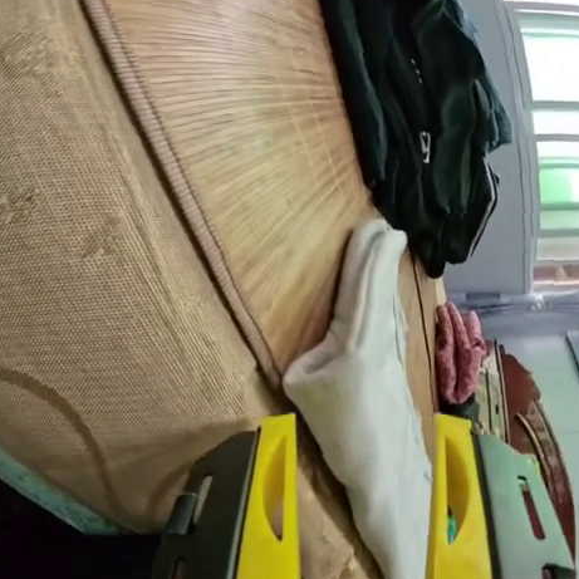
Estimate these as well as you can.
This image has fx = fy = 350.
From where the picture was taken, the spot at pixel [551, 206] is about 279.1 cm away.
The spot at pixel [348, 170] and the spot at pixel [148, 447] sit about 51.6 cm from each other.
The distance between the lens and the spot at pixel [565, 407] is 217.2 cm.
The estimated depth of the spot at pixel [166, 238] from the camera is 21.0 cm.
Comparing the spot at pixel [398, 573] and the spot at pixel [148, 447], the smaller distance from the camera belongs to the spot at pixel [148, 447].
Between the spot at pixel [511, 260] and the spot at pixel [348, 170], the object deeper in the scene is the spot at pixel [511, 260].
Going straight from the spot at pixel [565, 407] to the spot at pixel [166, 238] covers 310.9 cm.
